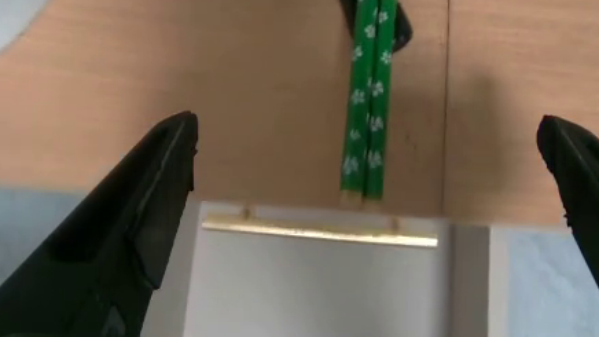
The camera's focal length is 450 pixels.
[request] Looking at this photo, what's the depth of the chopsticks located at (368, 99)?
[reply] By my estimate, the chopsticks located at (368, 99) are 17.1 cm from the camera.
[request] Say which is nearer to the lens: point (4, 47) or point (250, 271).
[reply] Between point (4, 47) and point (250, 271), the one more in the foreground is point (4, 47).
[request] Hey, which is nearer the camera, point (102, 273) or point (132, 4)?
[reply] Depth-wise, of point (102, 273) and point (132, 4), the nearer is point (102, 273).
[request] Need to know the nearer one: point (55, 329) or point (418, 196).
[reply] The nearer to the camera, of point (55, 329) and point (418, 196), is point (55, 329).
